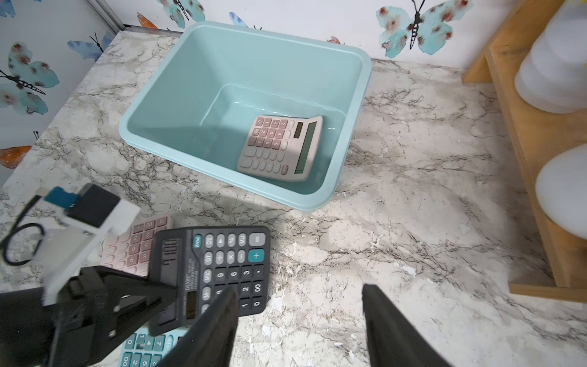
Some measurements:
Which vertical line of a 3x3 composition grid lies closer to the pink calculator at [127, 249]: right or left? left
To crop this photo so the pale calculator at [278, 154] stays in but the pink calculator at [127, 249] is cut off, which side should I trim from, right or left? left
